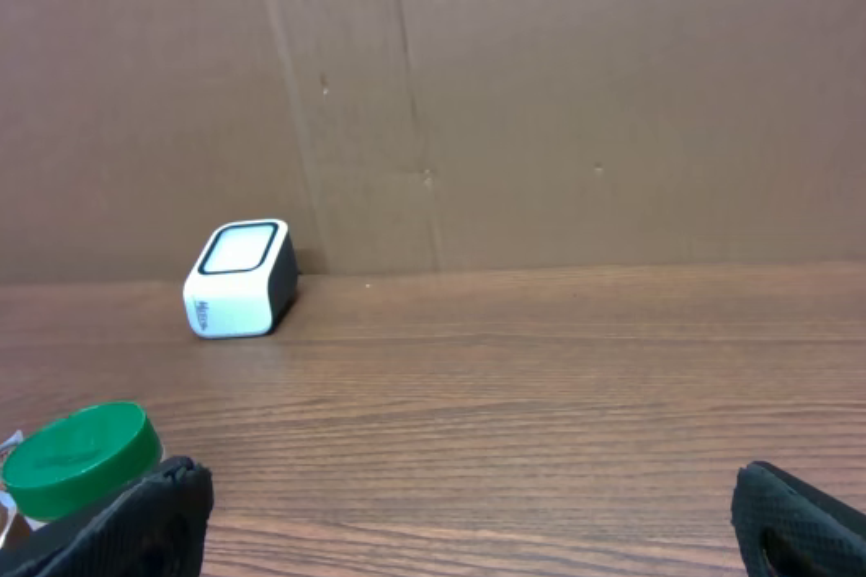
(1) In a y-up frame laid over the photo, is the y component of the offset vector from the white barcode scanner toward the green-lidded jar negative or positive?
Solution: negative
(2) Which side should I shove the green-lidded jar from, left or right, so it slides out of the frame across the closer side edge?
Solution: right
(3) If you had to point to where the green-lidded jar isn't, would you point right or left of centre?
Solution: right
